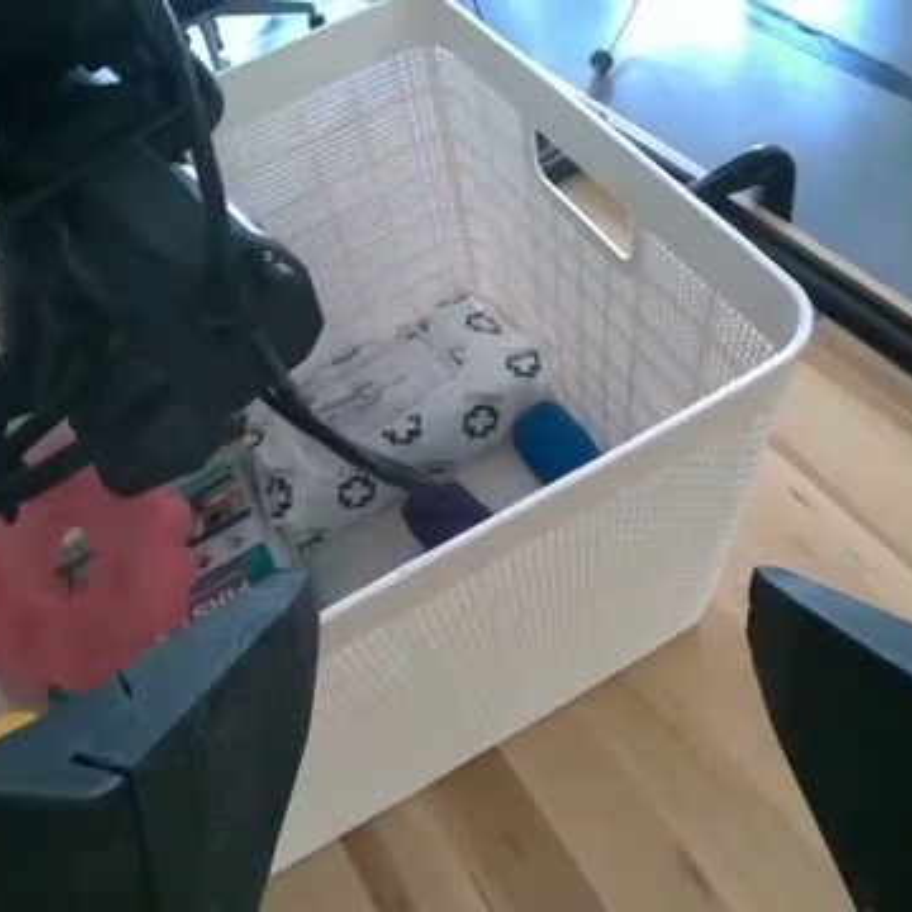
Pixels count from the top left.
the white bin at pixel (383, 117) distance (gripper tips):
0.394 metres.
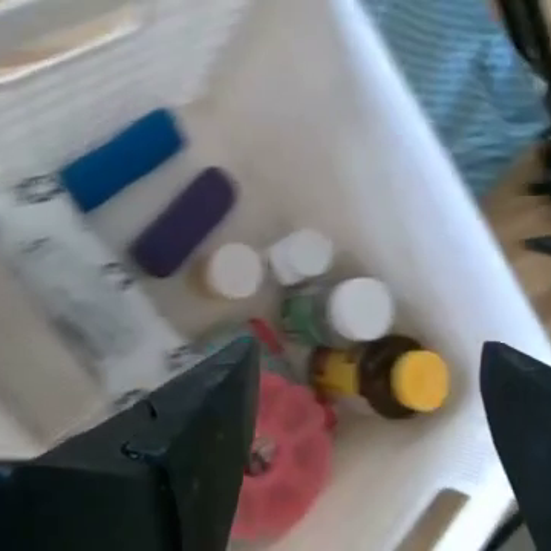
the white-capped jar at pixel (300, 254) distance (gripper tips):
0.320 metres.
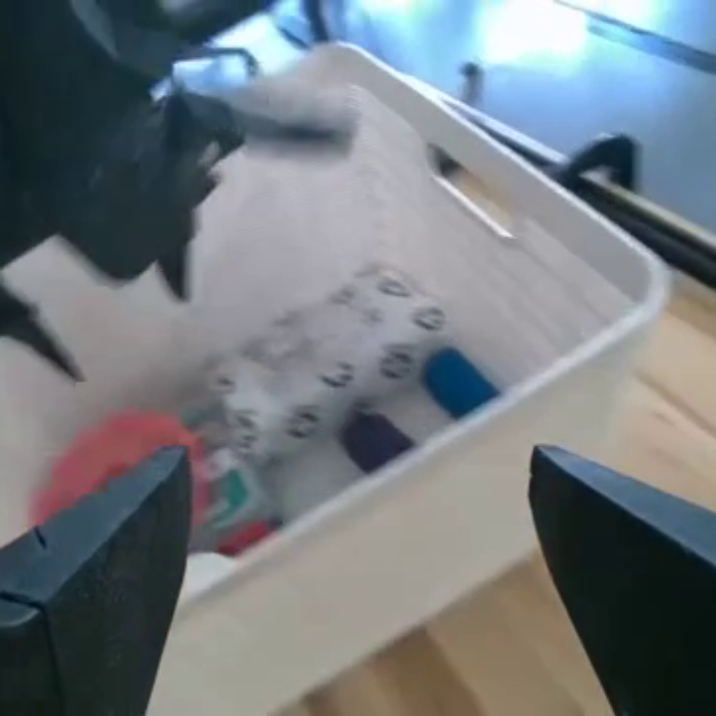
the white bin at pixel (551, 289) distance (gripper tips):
0.252 metres.
